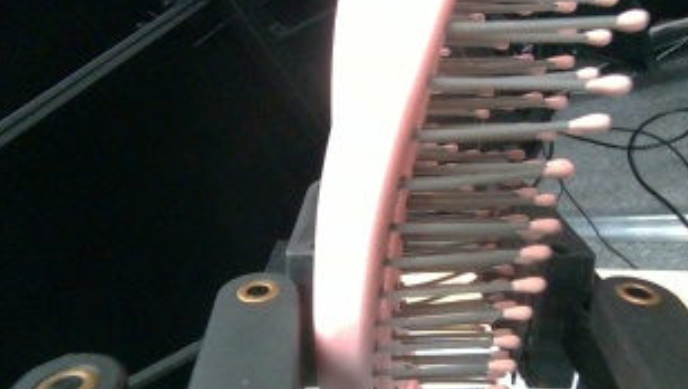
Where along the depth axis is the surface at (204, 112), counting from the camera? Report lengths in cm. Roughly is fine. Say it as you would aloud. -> One hundred thirty-three centimetres
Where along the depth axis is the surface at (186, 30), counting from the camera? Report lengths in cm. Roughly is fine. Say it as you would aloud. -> One hundred twenty-nine centimetres
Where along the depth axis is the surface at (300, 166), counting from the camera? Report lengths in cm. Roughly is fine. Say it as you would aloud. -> One hundred fifty-six centimetres
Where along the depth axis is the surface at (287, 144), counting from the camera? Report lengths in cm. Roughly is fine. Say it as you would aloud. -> One hundred fifty-two centimetres
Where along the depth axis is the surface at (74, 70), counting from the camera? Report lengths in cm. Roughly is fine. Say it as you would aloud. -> One hundred fourteen centimetres
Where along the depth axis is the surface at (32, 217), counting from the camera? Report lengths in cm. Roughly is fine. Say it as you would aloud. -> One hundred five centimetres
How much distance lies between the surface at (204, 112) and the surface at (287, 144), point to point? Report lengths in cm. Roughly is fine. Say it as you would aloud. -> Twenty-nine centimetres
